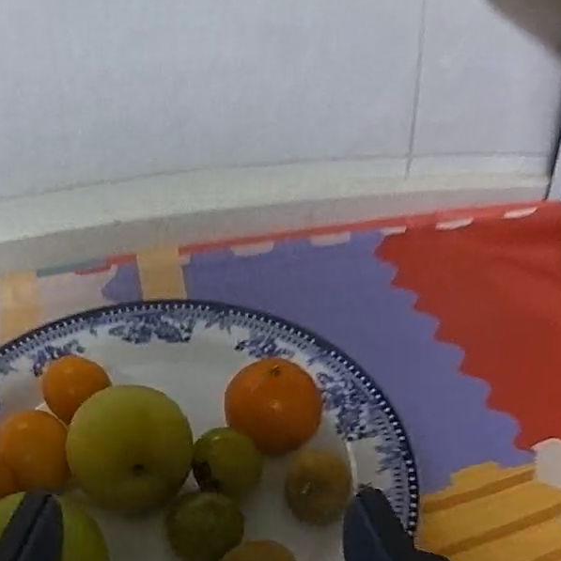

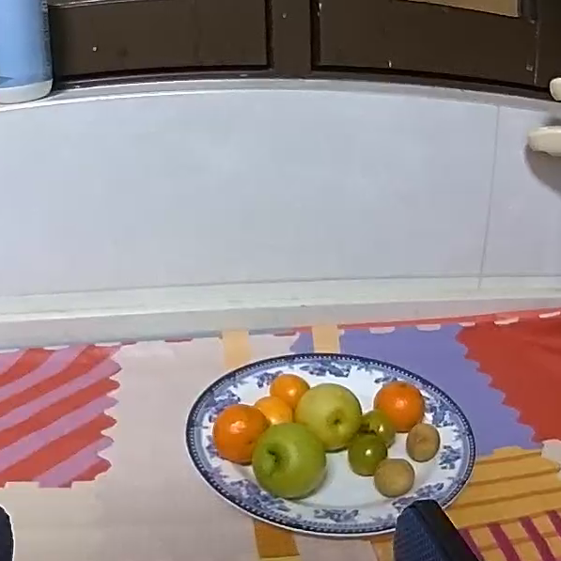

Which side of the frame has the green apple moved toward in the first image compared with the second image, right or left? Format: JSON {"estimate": "left"}
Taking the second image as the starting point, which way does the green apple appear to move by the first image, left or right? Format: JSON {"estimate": "left"}
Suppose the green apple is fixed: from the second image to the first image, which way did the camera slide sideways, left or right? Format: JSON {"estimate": "right"}
